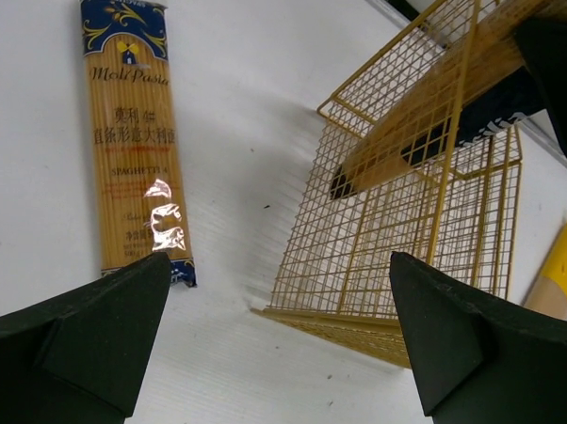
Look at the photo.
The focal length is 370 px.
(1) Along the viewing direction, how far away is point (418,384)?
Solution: Approximately 117 mm
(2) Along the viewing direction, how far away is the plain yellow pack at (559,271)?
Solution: Approximately 561 mm
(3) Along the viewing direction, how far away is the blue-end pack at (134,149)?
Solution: Approximately 324 mm
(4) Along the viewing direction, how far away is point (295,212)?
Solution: Approximately 410 mm
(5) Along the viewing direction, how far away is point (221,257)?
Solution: Approximately 366 mm
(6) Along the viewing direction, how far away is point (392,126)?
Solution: Approximately 299 mm
